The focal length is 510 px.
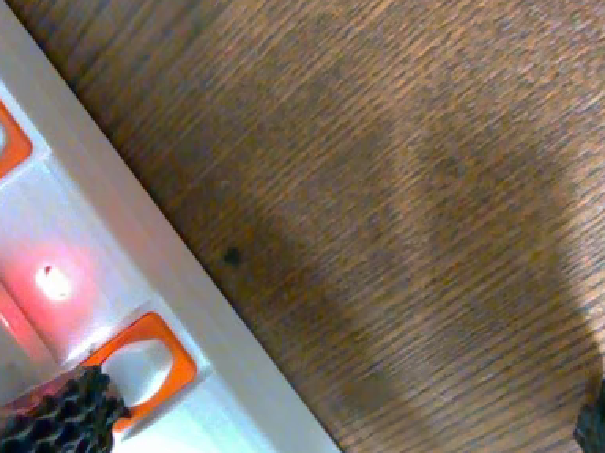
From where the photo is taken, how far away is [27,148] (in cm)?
9.6

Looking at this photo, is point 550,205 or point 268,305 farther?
point 268,305

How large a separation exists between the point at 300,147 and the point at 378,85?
20 mm

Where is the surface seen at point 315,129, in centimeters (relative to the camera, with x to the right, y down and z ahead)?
(0.3, -1.9, 9.8)

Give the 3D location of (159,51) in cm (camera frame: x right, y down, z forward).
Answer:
(-2.9, -3.6, 10.7)

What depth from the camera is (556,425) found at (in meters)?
0.093

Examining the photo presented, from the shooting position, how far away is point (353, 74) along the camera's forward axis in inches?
3.65

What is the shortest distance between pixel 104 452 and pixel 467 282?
0.074m

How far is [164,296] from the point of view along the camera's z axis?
3.77 inches

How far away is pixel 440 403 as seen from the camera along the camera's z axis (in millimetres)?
101

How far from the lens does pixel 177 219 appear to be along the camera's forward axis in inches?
4.48

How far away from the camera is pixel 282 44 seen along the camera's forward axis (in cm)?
9.7

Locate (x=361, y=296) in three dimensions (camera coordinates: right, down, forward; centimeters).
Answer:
(1.2, 1.4, 10.2)

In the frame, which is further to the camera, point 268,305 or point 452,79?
point 268,305

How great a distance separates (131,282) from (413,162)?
0.055 m

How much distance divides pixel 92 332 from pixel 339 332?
1.82 inches

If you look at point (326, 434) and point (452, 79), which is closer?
point (452, 79)

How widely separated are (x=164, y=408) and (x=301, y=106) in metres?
0.061

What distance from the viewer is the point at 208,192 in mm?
110

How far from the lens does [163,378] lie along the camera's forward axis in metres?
0.095

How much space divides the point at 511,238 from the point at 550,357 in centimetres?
2.4
